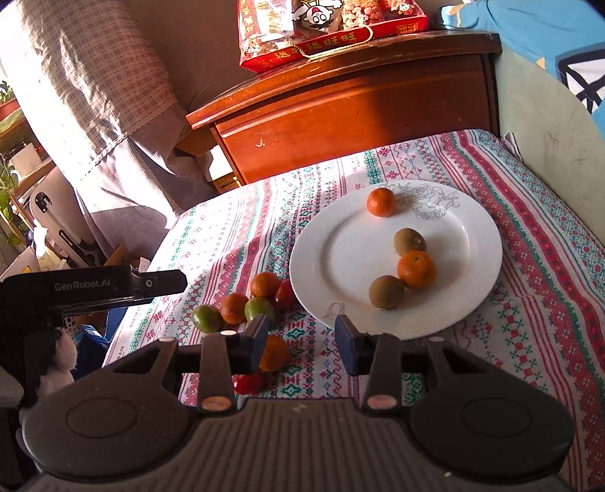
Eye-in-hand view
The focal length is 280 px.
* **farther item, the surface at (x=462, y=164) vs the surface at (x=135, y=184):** the surface at (x=135, y=184)
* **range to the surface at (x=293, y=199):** 400 mm
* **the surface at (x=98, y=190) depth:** 547 mm
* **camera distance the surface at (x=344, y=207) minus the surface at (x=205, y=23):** -262 mm
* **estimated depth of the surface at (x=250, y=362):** 95 mm
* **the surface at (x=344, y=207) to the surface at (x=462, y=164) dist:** 174 mm
